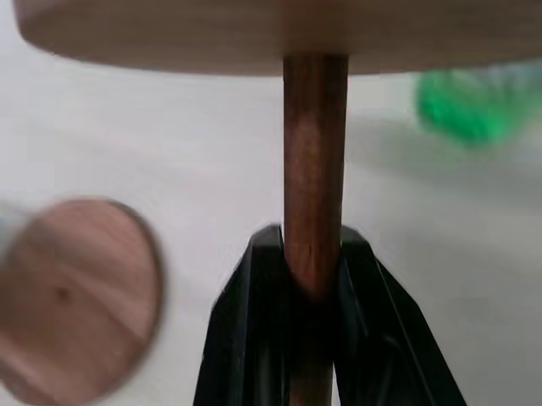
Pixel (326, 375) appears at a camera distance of 2.9 inches.
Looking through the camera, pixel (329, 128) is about 2.6 inches away.
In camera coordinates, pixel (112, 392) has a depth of 8.7 inches.
